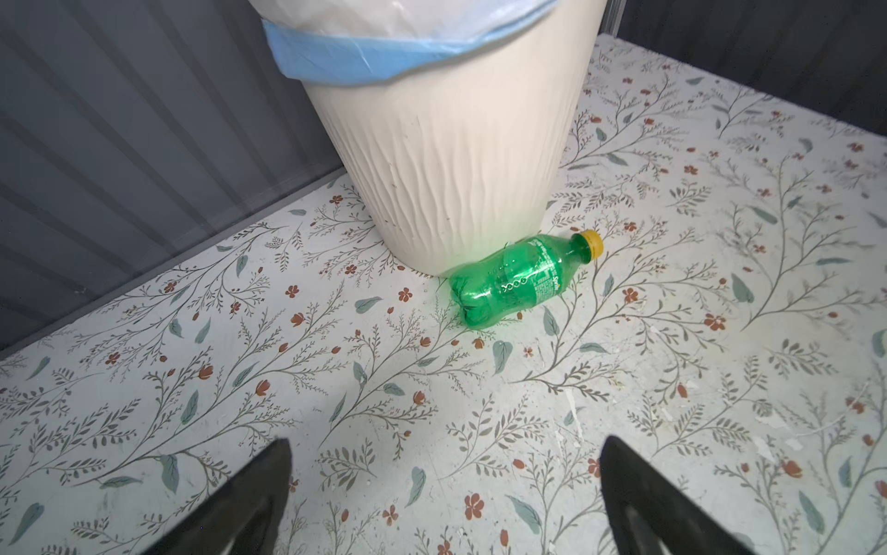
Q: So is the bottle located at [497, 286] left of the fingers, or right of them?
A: Right
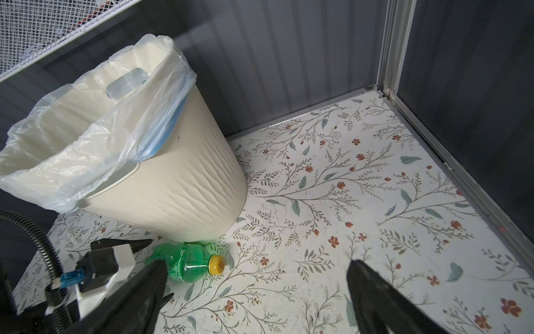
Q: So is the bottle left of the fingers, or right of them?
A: Left
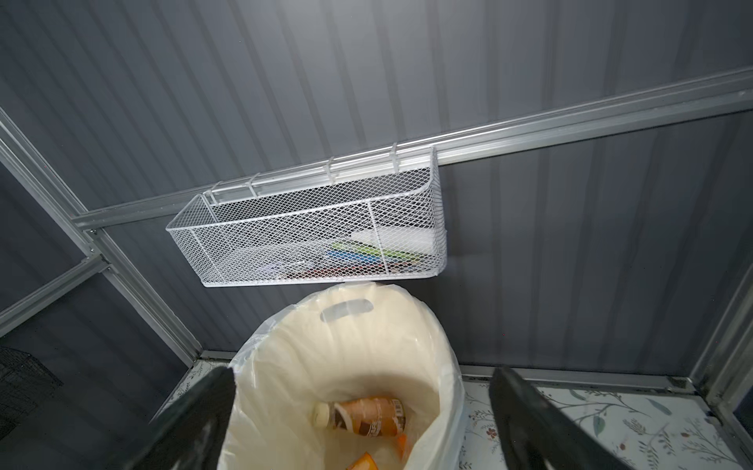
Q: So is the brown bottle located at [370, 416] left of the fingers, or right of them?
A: Right
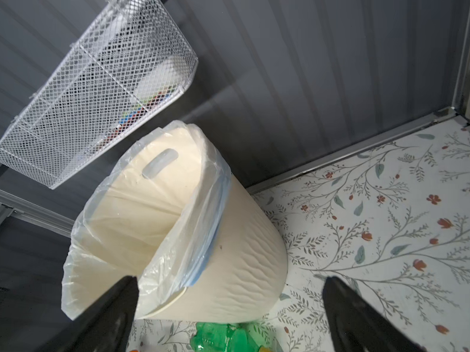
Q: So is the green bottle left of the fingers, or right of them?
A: Left
